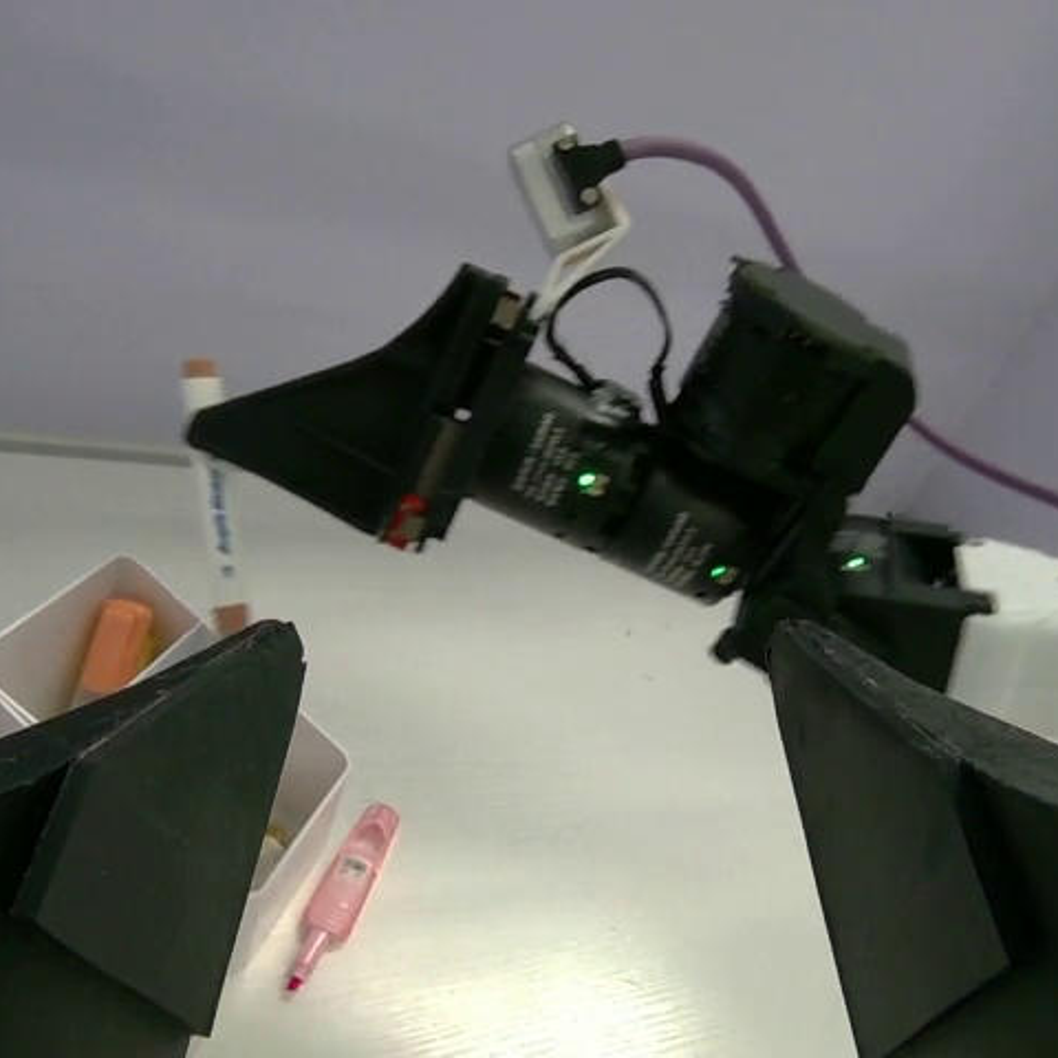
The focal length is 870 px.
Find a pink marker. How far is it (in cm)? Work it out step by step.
Position in the image: (347, 887)
Opposite edges: (297, 989), (383, 805)
Apparent size = √((383 − 297)² + (989 − 805)²) = 203 px
True size ≈ 11.1 cm
Distance from the camera = focal length × true size ÷ apparent size = 870 × 11.1 ÷ 203 = 47.6 cm
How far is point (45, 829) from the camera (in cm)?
7.8
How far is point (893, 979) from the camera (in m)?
0.096
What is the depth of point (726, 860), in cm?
56.4
